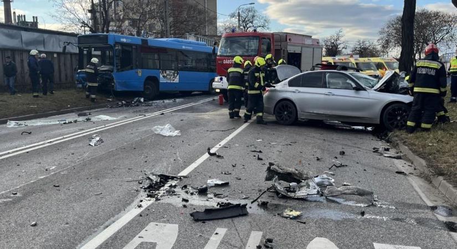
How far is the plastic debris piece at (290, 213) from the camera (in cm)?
442.6
